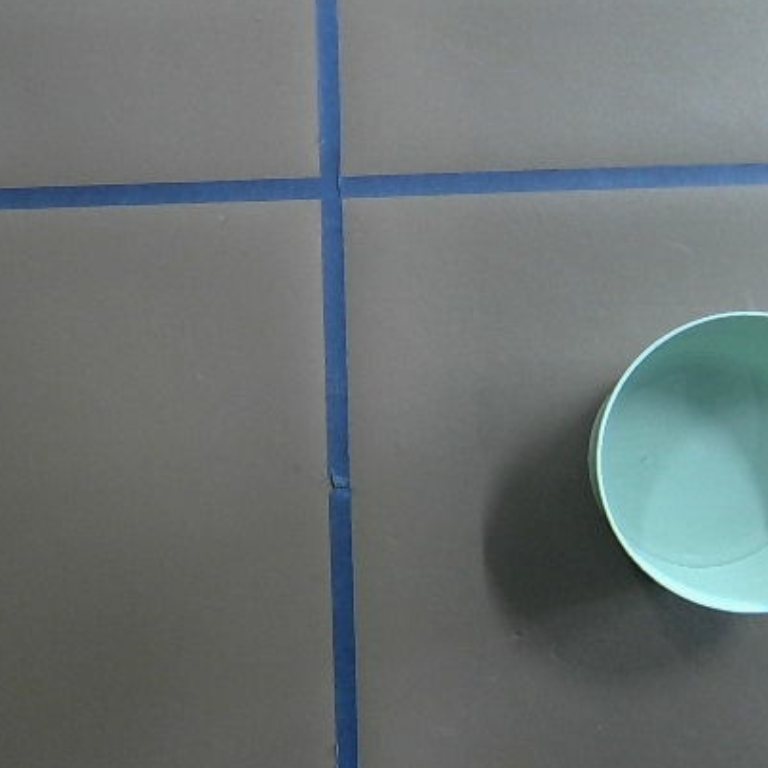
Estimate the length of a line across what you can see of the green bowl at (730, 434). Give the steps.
Real span ≈ 12.0 cm
Edges: (729, 314), (729, 609)
Span in pixels = 609 − 314 = 295 px
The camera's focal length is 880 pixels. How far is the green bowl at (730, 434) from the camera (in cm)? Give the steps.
Distance from the camera = focal length × real span / span in pixels = 880 × 12.0 / 295 = 35.8 cm
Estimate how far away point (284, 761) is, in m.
0.397
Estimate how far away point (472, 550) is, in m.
0.399
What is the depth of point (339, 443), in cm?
40.0
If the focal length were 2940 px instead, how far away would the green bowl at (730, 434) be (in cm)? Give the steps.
Distance from the camera = focal length × real span / span in pixels = 2940 × 12.0 / 295 = 119.6 cm
